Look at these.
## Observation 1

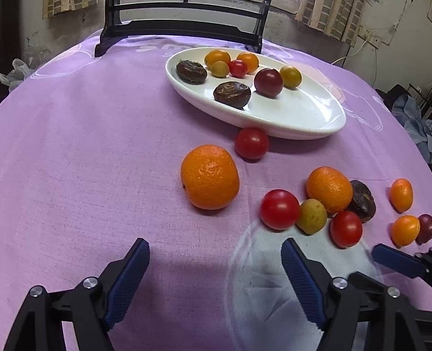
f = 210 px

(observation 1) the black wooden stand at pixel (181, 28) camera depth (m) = 0.378
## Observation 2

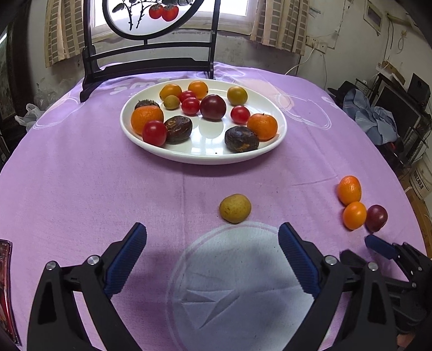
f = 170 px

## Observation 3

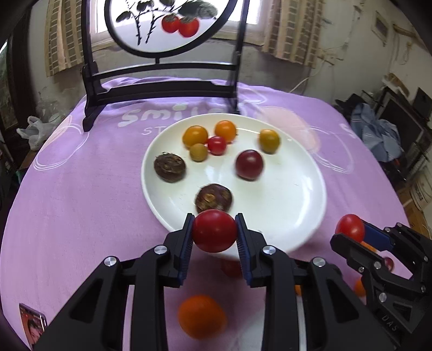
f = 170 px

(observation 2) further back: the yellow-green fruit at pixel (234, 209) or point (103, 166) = point (103, 166)
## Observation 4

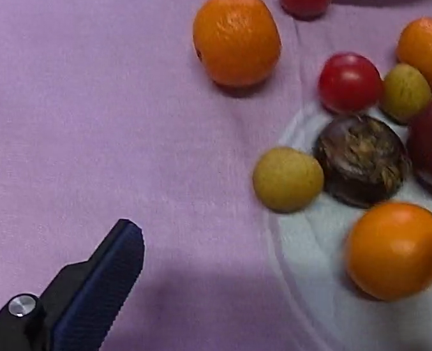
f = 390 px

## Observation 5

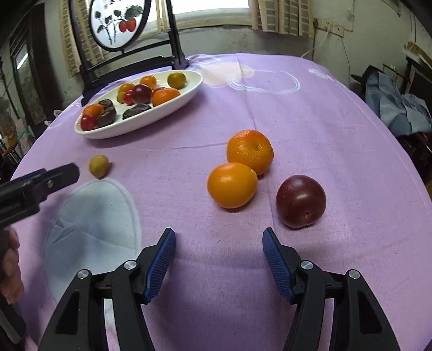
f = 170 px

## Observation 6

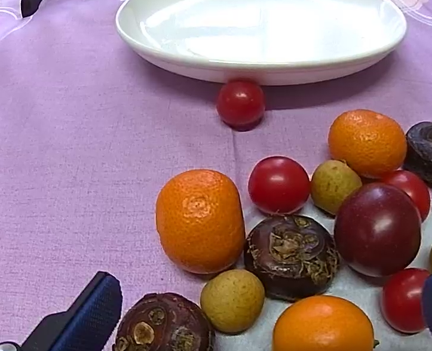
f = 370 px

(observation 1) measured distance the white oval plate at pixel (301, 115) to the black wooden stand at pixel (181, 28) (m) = 0.340
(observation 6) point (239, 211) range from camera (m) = 0.156
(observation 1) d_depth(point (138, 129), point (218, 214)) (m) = 0.043
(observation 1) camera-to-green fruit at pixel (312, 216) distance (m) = 0.142
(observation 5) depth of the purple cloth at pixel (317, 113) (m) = 0.218
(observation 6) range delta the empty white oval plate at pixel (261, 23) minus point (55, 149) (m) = 0.094
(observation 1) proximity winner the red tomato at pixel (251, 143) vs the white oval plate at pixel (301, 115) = red tomato
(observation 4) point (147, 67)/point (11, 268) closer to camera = point (11, 268)
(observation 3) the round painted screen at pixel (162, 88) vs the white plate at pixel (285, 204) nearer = white plate
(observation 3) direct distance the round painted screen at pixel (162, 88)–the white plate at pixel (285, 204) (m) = 0.346
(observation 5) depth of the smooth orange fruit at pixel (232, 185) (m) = 0.122
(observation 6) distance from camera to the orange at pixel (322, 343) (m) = 0.113
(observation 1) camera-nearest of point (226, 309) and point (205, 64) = point (226, 309)
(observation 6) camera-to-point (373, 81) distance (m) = 0.264
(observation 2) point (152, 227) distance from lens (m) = 0.148
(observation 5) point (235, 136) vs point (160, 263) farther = point (235, 136)
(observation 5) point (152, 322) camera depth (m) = 0.082
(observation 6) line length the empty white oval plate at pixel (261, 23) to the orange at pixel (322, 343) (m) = 0.296
